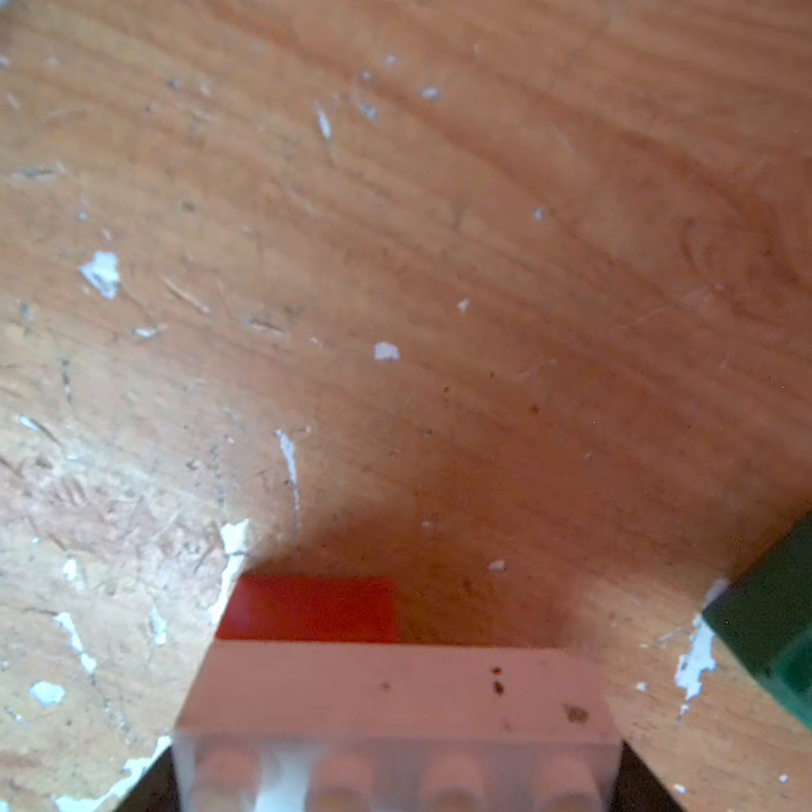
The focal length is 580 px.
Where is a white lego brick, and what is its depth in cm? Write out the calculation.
Position in the image: (383, 773)
Edges: (180, 777), (611, 789)
Apparent size = √((611 − 180)² + (789 − 777)²) = 431 px
Physical size ≈ 6.1 cm
Distance from the camera = focal length × physical size ÷ apparent size = 580 × 6.1 ÷ 431 = 8.2 cm
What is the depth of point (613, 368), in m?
0.111
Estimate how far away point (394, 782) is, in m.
0.081
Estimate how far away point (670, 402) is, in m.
0.113
